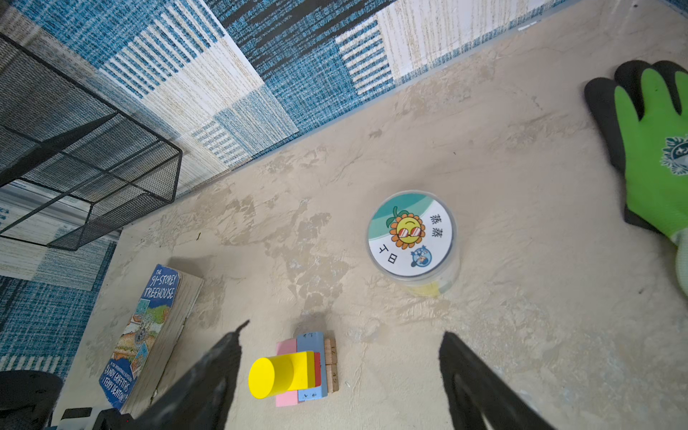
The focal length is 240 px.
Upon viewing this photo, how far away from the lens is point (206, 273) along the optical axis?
444 mm

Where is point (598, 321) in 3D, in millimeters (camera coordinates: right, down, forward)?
(223, 88, 208)

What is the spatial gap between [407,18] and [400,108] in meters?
0.124

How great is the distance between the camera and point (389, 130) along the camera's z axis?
0.397m

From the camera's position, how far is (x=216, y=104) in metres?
0.458

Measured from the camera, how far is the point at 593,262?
0.225 metres

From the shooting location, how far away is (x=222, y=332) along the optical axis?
1.229 feet

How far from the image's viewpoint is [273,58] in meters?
0.405

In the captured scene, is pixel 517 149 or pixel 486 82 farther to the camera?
pixel 486 82

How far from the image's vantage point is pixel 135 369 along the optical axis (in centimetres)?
37.5

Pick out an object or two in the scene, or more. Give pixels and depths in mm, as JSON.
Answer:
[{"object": "yellow jar", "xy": [411, 238], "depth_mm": 217}, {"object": "yellow cylinder", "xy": [266, 375], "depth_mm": 220}]

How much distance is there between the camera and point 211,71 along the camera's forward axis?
1.344 ft

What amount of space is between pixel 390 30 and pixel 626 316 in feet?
1.417

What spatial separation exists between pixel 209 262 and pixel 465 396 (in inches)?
18.73

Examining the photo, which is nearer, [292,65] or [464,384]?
[464,384]

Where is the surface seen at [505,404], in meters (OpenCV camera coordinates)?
(0.042, 0.046, 0.062)

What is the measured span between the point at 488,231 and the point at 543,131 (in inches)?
5.42
